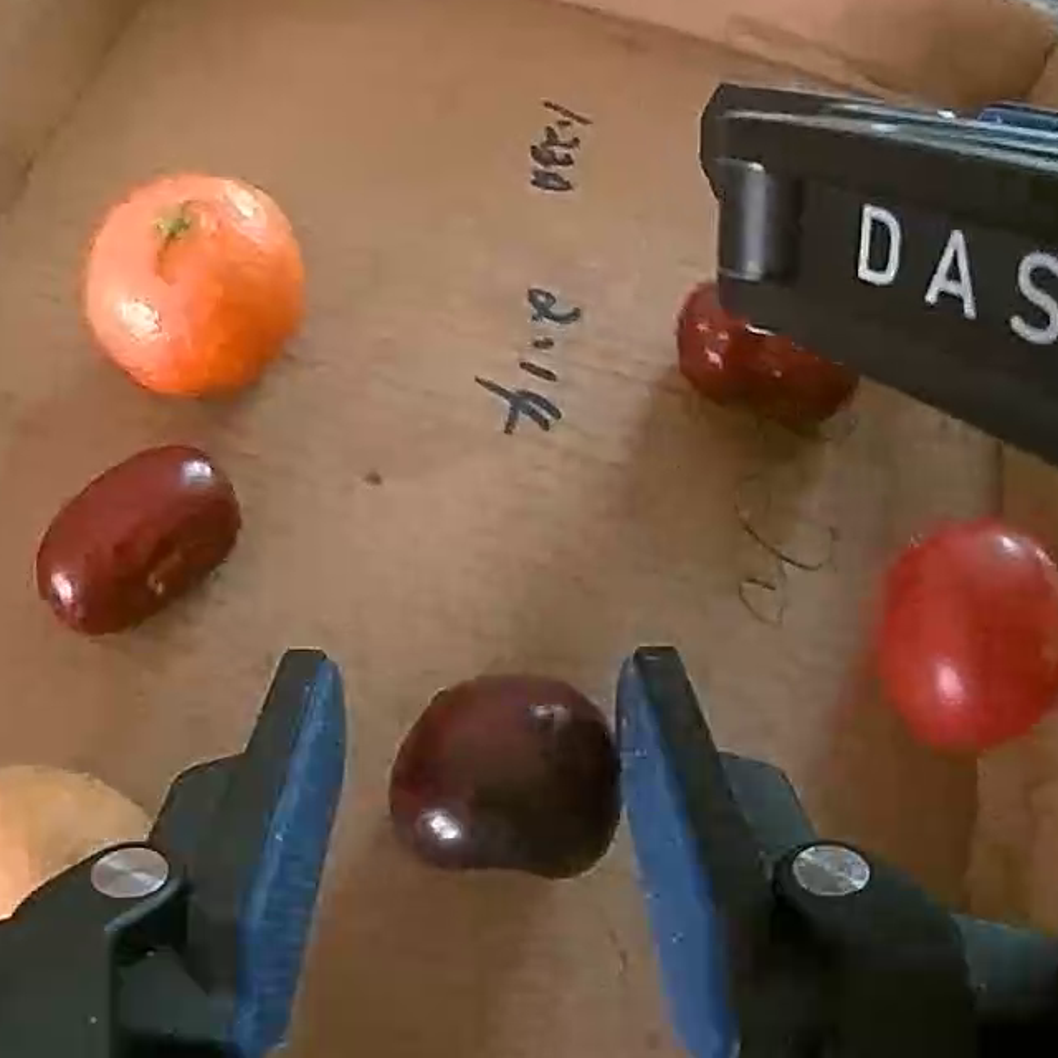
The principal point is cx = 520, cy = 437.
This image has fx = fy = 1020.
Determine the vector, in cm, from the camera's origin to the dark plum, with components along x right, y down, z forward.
(0.3, 4.3, 11.7)

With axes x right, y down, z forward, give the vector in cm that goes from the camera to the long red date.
(-4.6, 1.7, 13.1)

